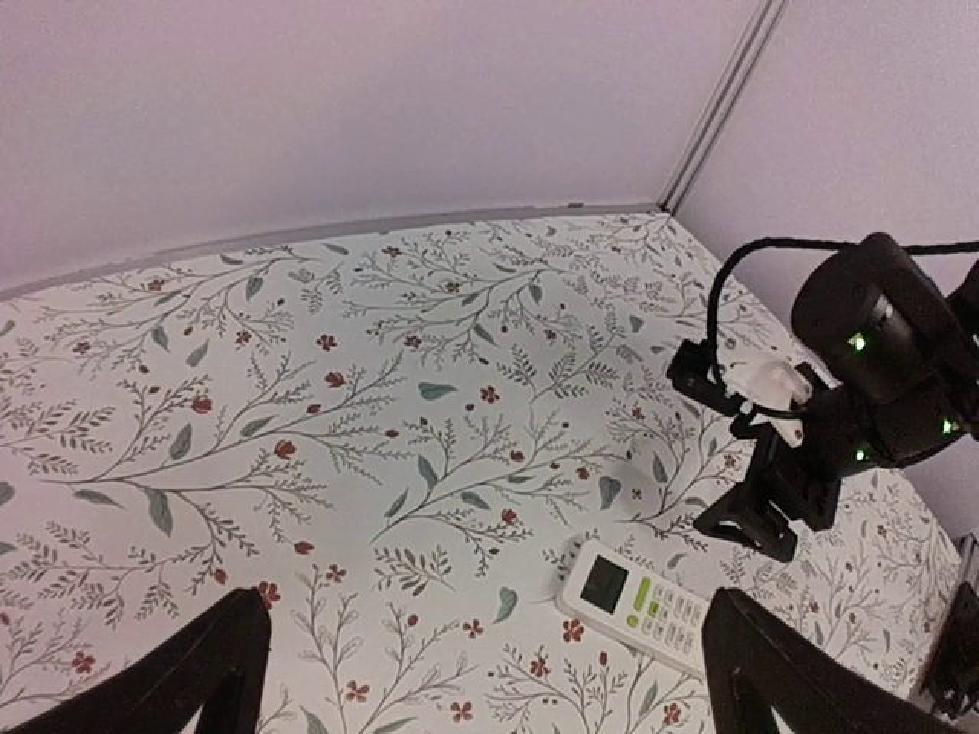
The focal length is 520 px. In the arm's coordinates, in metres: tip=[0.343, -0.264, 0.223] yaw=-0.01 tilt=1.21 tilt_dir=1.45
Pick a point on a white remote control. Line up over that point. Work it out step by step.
White remote control: at (627, 603)
Where the gripper would land: (374, 709)
Error right in the picture ~ 0.164 m
Error up in the picture ~ 0.077 m
Picture right, in the arm's axes = (cos(yaw), sin(yaw)) = (cos(-0.01), sin(-0.01)) = (1.000, -0.010)
Picture up, in the arm's axes = (-sin(yaw), cos(yaw)) = (0.010, 1.000)
Move = error right * picture right + error up * picture up = 0.164 * (1.000, -0.010) + 0.077 * (0.010, 1.000) = (0.165, 0.075) m
Goal = tip + move = (0.343, -0.264) + (0.165, 0.075) = (0.508, -0.189) m
Length of the move = sqrt(0.165**2 + 0.075**2) = 0.181 m
Already lined up (within 0.02 m)? 0.181 >= 0.02, so no
